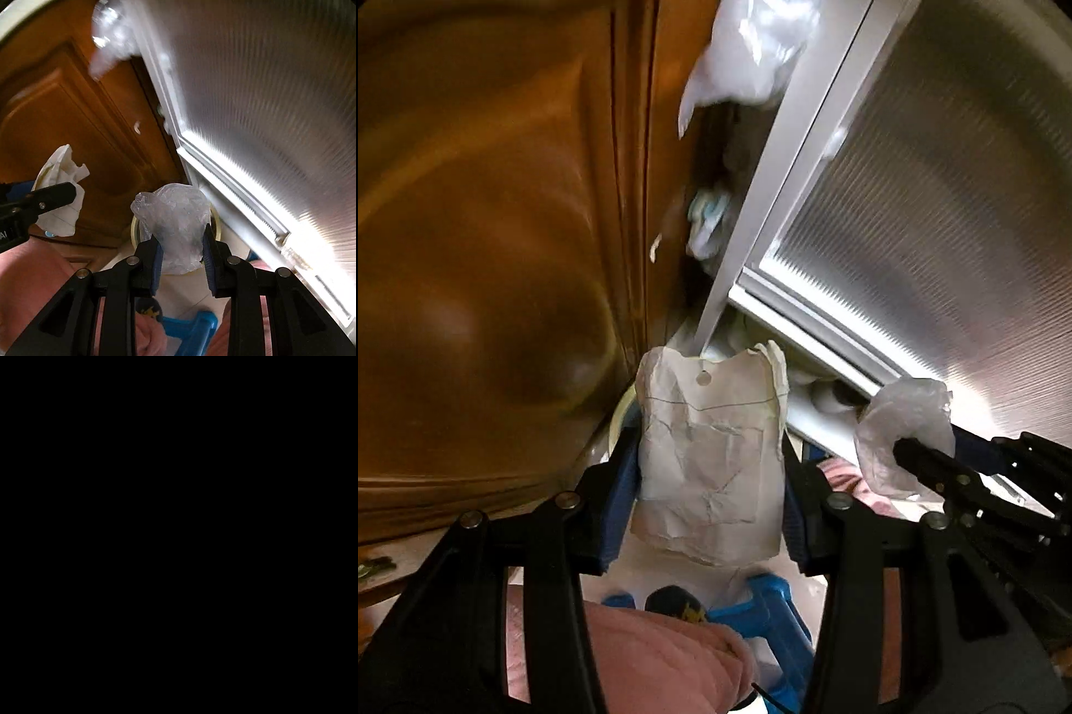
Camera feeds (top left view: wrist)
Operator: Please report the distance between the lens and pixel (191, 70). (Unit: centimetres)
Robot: 13.9
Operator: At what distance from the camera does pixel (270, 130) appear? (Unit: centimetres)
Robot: 11.9
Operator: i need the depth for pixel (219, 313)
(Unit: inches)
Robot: 17.5
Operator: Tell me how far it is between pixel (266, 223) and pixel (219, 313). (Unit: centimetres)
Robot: 47.6
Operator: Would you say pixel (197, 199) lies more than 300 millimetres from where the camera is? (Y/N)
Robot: N
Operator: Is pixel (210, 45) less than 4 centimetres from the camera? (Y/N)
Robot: N
